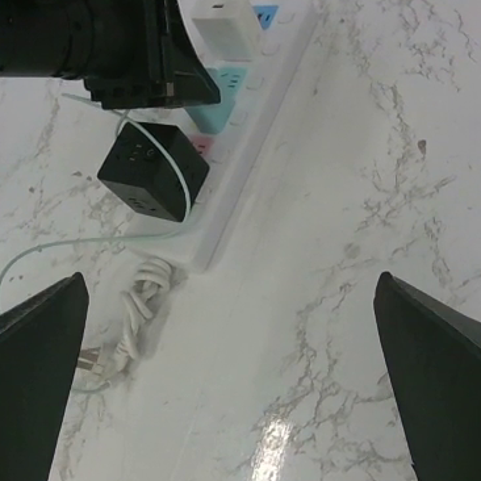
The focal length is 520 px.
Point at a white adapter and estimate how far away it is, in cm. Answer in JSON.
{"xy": [225, 19], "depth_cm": 46.1}
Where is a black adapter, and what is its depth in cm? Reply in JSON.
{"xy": [137, 171], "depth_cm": 40.2}
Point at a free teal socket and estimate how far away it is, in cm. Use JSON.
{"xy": [209, 118], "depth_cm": 46.1}
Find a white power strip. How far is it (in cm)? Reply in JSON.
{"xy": [230, 157], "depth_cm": 45.6}
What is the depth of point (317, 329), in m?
0.38
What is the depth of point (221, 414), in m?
0.38
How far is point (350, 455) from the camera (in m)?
0.33
